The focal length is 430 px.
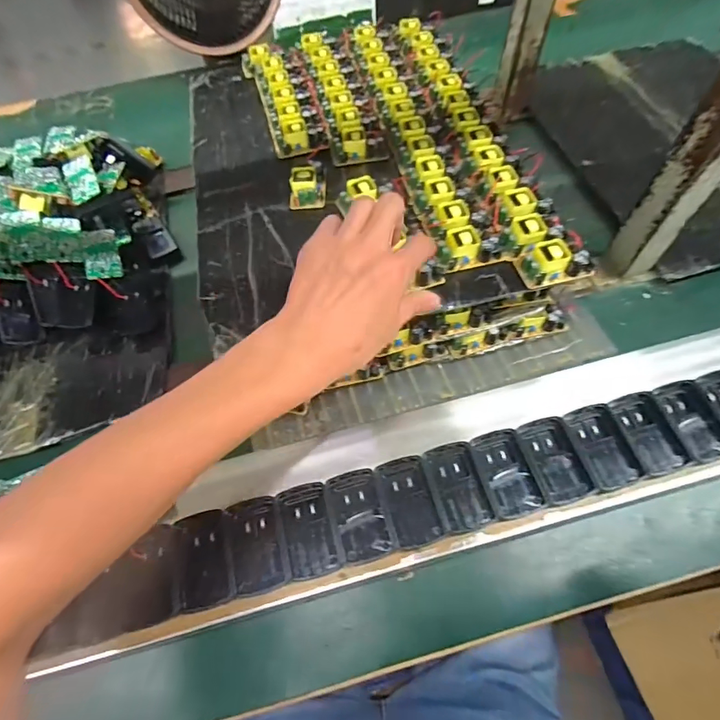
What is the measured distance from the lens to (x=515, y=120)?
69.4cm

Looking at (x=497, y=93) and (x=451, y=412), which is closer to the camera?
(x=451, y=412)

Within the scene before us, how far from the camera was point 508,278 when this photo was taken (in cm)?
40.8

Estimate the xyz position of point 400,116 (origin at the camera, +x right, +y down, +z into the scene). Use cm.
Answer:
(4.7, -28.2, 50.7)

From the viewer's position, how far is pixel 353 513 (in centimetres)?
35.7

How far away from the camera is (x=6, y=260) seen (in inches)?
18.98

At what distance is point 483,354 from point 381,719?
41.1 cm

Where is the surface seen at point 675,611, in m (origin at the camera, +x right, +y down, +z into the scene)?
(0.330, 0.263, 0.455)

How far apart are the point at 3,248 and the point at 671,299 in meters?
0.770

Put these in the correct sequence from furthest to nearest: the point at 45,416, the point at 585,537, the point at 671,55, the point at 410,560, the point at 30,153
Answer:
the point at 671,55 > the point at 30,153 > the point at 45,416 > the point at 585,537 > the point at 410,560

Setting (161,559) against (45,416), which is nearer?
(161,559)

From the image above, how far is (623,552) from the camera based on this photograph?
390 millimetres

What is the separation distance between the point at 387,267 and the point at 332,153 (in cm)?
28.5

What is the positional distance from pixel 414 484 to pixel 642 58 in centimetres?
84.8

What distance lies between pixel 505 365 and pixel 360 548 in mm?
243

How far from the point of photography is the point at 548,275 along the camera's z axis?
397 millimetres

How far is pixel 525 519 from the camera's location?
0.350 m

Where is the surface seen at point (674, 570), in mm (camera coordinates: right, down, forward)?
(278, 186, 384)

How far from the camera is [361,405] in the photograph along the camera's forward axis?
455 mm

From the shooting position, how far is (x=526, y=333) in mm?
472

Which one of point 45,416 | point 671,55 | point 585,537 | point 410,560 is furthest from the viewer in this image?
point 671,55

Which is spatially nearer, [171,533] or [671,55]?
[171,533]

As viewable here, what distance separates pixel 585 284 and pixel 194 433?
47.3 centimetres
